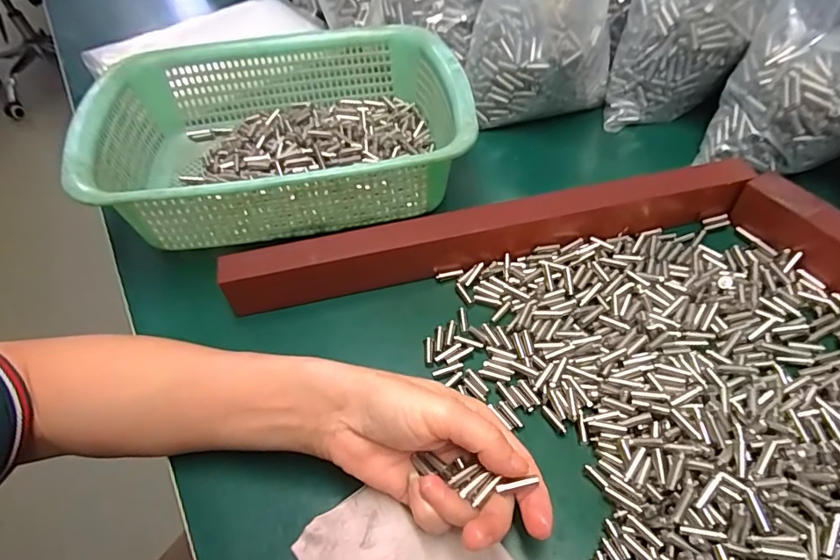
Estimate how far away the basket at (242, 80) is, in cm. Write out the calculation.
Endpoints: (61, 166), (478, 119)
Physical size ≈ 35.7 cm
Size in pixels = sqrt((478 - 61)^2 + (166 - 119)^2) = 420 px
Focal length ≈ 490 px
Depth = focal length * physical size / size in pixels = 490 * 35.7 / 420 = 41.6 cm
